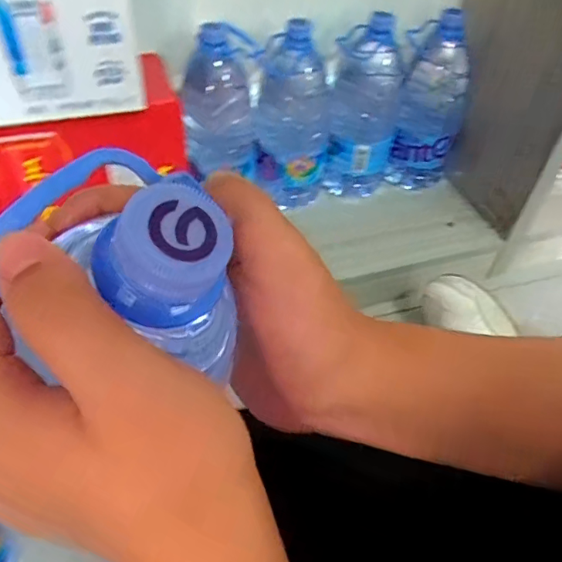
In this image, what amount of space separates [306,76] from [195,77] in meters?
0.14

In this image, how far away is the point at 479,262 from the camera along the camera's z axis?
740 mm

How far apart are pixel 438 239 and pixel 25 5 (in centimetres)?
55.1

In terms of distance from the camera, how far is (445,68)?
27.12 inches

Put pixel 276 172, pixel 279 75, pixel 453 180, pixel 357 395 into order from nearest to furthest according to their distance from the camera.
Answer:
pixel 357 395
pixel 279 75
pixel 276 172
pixel 453 180

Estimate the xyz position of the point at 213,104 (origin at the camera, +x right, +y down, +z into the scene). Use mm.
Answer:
(-83, -217, 627)

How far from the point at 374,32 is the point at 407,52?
0.06 m

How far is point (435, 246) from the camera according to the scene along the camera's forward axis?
0.70 meters

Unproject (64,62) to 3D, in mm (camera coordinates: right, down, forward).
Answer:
(-198, -201, 467)

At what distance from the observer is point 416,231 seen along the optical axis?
0.71 m

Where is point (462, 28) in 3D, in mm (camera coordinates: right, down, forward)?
(222, -309, 625)

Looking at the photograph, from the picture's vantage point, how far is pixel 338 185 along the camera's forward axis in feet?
2.45

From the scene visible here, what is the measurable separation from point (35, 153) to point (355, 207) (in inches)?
16.36

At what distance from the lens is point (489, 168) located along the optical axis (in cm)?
73.5

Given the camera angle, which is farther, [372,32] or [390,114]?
[390,114]

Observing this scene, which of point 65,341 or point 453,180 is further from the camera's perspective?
point 453,180

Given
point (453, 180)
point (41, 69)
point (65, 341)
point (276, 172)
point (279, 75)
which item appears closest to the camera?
point (65, 341)

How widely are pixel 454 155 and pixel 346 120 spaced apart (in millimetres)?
177

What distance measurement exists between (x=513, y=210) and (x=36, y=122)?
23.09 inches

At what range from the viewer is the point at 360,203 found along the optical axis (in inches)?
29.07

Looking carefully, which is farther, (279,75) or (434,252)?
(434,252)

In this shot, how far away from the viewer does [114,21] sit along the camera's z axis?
45.7cm

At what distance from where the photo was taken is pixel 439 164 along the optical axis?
74.3 centimetres
